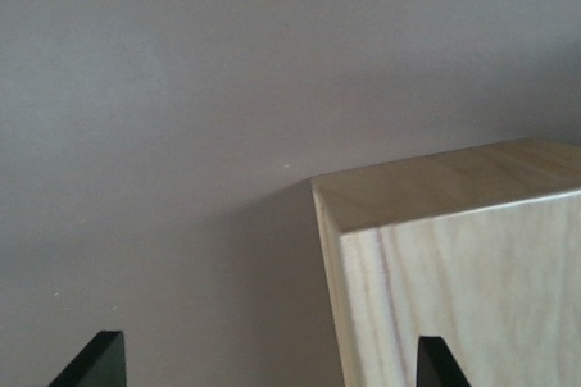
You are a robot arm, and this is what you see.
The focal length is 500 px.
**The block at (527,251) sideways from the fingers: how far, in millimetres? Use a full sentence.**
The lateral shift required before the jaws line up with the block at (527,251) is 177 mm to the right.

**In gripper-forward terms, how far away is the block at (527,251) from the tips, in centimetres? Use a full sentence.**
Looking down the gripper's axis, the fingertips are behind the block at (527,251) by 20.3 cm.

